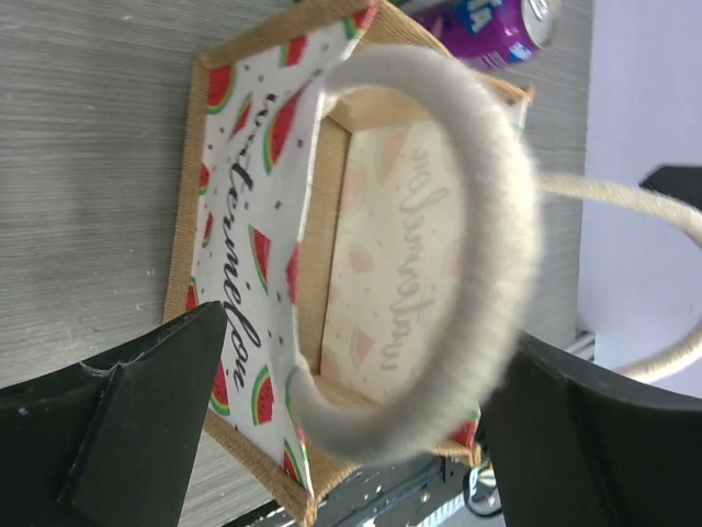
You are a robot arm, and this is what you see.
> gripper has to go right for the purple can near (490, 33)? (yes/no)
Yes
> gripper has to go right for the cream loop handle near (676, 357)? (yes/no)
Yes
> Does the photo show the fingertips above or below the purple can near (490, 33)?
Below
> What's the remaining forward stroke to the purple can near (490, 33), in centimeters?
24.7
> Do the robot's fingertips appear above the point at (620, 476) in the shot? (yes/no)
Yes
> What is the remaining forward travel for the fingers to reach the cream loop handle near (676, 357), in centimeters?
1.3
